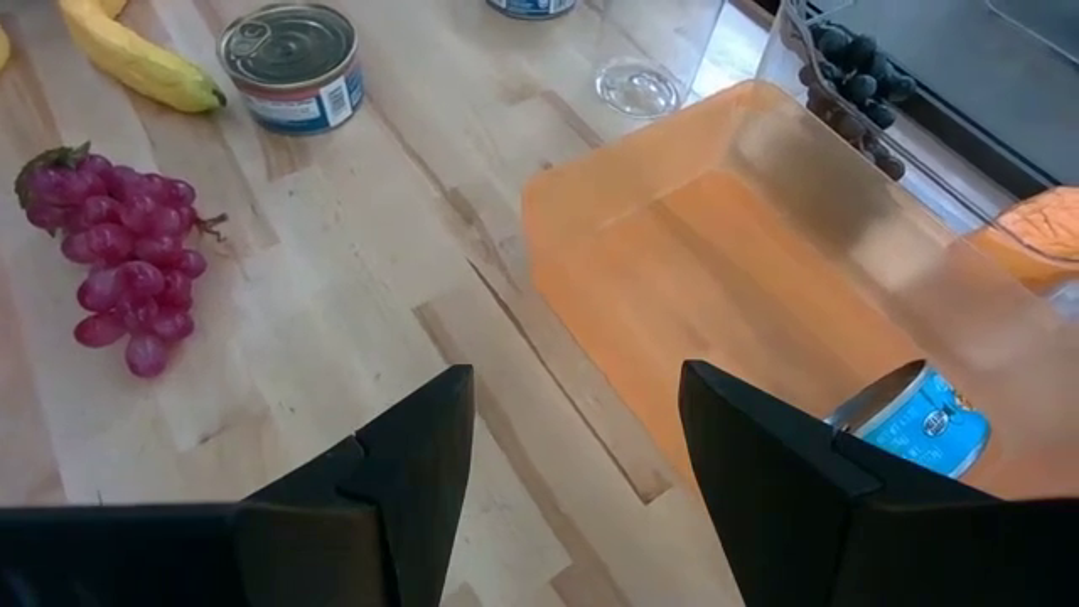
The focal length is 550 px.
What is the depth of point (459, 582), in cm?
24.3
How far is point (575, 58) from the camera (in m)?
0.432
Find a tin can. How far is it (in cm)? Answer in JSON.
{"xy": [287, 49], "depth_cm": 34.9}
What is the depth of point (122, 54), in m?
0.354
